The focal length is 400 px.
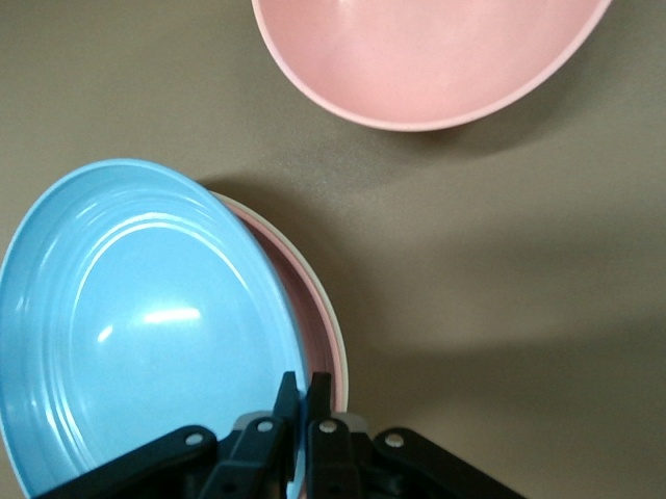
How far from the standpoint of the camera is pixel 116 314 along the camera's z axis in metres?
0.21

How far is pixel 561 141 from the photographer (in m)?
0.19

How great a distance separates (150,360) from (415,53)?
202 millimetres

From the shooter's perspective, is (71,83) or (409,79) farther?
(71,83)

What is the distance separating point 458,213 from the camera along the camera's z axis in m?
0.20

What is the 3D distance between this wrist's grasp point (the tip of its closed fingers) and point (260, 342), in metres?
0.04

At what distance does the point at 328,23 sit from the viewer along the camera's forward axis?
7.34 inches

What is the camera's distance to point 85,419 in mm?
210

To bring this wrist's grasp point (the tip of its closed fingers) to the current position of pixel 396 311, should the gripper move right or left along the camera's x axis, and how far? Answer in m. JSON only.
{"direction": "right", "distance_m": 0.043}

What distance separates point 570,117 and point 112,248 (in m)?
0.23

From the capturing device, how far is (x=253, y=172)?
0.22 m

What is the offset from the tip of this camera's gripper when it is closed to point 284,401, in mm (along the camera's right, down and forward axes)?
(-6, -9, -30)

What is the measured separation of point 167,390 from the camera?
20.2 cm

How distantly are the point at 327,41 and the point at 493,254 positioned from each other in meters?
0.13

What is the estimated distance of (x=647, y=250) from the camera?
0.18 meters

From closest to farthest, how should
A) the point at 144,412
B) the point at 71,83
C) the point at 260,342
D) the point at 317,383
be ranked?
the point at 317,383 < the point at 260,342 < the point at 144,412 < the point at 71,83

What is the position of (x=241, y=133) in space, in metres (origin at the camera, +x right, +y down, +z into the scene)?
(-0.052, -0.065, 0.224)

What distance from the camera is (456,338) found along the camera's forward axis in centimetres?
20.5

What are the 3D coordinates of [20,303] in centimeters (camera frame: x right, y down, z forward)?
(-16.4, 2.7, 20.8)

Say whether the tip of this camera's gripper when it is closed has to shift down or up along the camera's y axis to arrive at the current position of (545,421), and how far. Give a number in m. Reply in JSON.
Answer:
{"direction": "down", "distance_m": 0.025}

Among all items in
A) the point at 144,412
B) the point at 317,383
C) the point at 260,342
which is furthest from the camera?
the point at 144,412

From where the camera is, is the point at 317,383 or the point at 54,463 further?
the point at 54,463

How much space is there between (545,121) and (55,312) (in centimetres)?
26.8

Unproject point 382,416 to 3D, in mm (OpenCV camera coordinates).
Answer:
(25, 90, 218)

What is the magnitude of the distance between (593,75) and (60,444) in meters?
0.32

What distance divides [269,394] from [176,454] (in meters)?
0.08

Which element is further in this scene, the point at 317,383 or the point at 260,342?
the point at 260,342
